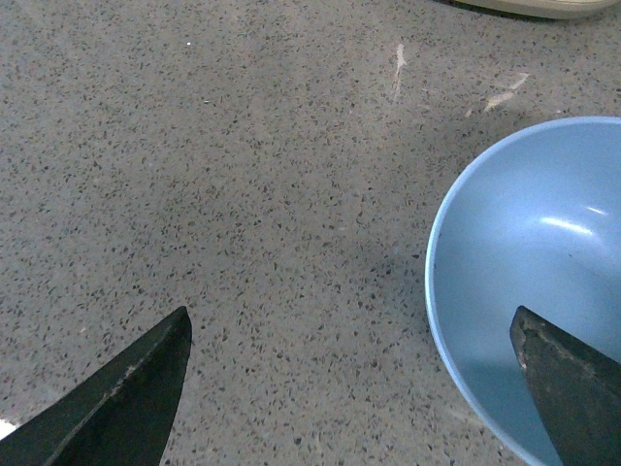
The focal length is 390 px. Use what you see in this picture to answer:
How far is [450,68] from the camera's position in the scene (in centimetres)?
22.6

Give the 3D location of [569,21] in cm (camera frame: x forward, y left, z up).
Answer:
(23.0, -15.5, 13.0)

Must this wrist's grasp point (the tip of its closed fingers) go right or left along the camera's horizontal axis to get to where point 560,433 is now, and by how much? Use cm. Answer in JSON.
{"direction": "right", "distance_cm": 4.6}

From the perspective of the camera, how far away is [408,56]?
0.756ft

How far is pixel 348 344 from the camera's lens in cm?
18.1

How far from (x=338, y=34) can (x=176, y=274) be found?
0.570ft

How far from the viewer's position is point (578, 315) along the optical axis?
179 millimetres

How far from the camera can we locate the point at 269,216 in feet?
0.669

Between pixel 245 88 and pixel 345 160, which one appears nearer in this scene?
pixel 345 160

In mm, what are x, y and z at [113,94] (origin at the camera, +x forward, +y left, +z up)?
(237, 122, 89)

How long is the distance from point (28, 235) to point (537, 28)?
31.7 cm

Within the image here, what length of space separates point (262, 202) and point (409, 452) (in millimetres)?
137

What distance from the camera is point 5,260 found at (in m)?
0.207

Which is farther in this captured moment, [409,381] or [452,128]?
[452,128]

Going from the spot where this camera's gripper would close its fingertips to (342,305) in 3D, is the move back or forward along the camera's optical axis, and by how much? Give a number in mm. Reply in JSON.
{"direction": "forward", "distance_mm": 85}

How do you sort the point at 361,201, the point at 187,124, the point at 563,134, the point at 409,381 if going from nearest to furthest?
the point at 563,134, the point at 409,381, the point at 361,201, the point at 187,124

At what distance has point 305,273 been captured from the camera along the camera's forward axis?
19.3cm

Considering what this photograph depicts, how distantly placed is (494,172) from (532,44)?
0.430ft

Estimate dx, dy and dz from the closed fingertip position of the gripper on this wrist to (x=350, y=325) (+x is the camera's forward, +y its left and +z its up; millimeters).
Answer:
(82, -10, -20)

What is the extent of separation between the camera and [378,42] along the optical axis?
0.235 metres

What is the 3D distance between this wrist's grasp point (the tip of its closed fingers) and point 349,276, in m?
0.090

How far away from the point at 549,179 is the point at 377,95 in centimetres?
10.3

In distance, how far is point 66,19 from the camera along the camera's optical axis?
0.260 meters

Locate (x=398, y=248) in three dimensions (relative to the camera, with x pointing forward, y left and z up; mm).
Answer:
(194, -44, -5)

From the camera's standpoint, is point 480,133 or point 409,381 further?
point 480,133

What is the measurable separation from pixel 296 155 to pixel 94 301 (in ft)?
0.426

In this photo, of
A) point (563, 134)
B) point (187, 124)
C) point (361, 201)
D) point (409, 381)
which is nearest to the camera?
point (563, 134)
